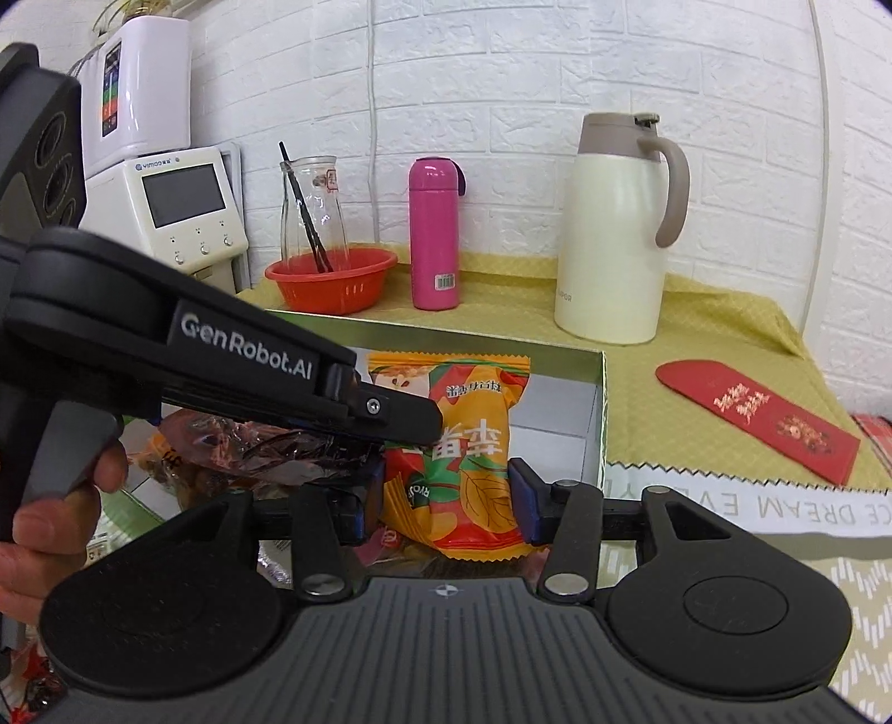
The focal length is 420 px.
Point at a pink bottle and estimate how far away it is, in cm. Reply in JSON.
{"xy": [435, 234], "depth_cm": 51.3}
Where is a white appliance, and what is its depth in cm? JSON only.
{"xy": [179, 212], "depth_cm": 56.3}
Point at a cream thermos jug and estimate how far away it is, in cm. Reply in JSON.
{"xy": [614, 234], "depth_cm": 40.5}
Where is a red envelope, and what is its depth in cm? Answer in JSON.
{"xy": [759, 412], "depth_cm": 29.8}
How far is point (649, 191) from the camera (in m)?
0.379
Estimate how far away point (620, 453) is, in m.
0.271
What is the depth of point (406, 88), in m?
0.519
